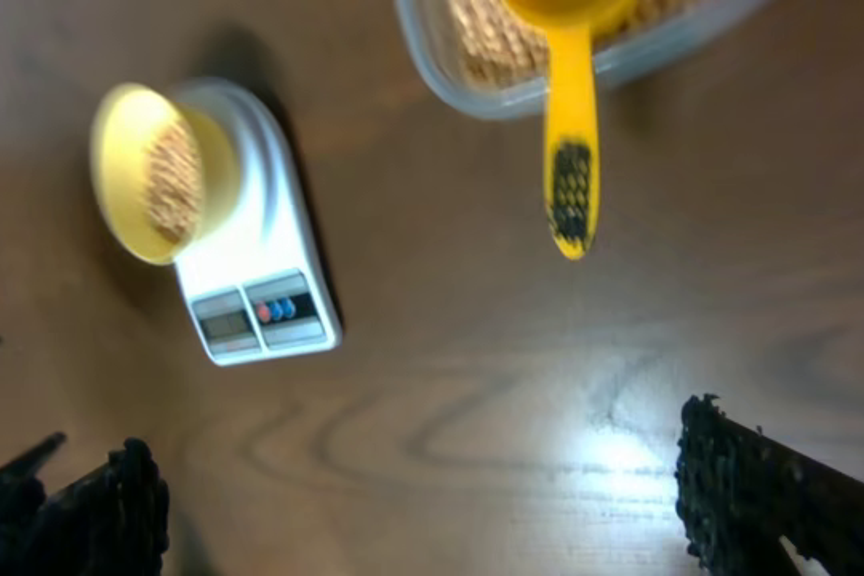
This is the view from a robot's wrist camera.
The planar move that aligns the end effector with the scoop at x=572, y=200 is 7 centimeters to the right and 1 centimeter up.
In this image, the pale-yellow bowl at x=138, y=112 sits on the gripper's left.
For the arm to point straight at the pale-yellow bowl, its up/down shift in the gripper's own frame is 3 centimeters up.
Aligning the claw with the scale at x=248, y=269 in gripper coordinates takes 12 centimeters to the left and 9 centimeters down.
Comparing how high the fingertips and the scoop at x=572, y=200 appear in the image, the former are lower.
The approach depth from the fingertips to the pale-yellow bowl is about 31 centimeters.
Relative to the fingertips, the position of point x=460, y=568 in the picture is lower.
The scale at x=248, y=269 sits 34 centimeters from the gripper's fingertips.
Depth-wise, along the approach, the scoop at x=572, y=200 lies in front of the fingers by 14 centimeters.
